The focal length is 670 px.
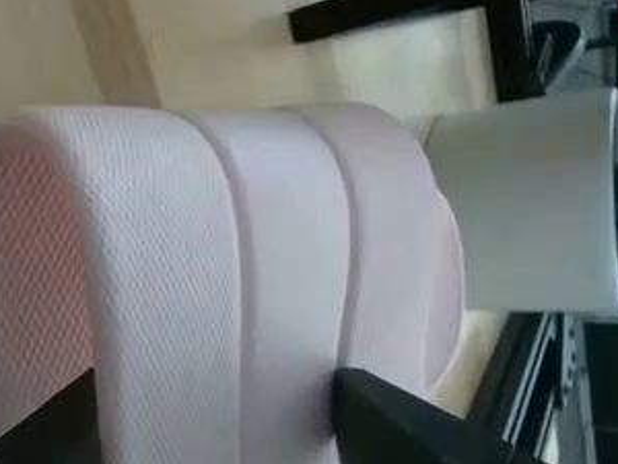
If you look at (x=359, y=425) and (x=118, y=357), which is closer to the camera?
(x=118, y=357)

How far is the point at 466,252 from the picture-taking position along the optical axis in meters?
0.322

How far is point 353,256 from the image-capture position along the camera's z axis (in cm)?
11.2

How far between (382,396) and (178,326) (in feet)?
0.105

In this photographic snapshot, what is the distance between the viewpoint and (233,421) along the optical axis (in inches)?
3.59

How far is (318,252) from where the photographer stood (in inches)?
4.11

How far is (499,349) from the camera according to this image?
41.9 centimetres

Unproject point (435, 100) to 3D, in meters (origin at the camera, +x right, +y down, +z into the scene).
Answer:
(0.056, -0.060, 0.330)

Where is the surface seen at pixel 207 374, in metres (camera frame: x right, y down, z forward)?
(-0.013, 0.019, 0.087)

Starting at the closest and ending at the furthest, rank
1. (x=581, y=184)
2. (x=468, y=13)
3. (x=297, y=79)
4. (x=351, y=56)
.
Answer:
(x=297, y=79) < (x=351, y=56) < (x=581, y=184) < (x=468, y=13)

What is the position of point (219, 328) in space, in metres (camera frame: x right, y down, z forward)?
(-0.012, 0.013, 0.088)

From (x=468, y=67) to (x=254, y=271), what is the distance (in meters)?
0.314

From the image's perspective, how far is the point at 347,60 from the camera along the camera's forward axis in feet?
0.811

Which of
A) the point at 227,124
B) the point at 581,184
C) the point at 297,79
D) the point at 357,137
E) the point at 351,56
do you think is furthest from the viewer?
the point at 581,184

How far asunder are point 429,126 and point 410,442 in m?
0.256

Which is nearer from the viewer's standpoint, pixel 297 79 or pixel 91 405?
pixel 91 405

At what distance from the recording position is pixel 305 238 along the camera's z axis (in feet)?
0.335

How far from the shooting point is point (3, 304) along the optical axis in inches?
3.55

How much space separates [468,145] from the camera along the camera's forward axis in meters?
0.320

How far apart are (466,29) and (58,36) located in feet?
0.953

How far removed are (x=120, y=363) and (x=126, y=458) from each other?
1.2 centimetres

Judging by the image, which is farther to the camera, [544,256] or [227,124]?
[544,256]

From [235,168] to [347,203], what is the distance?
0.025 metres
